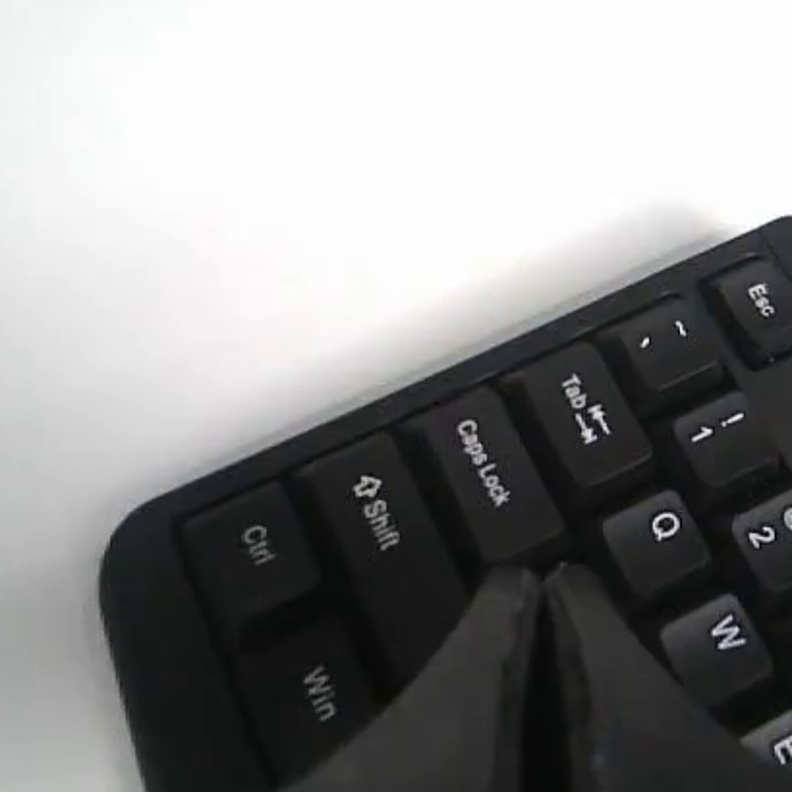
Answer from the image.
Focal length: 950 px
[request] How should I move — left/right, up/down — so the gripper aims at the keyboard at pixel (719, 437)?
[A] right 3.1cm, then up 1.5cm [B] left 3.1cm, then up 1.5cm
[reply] A
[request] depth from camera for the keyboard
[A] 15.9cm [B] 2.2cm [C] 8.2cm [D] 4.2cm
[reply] A
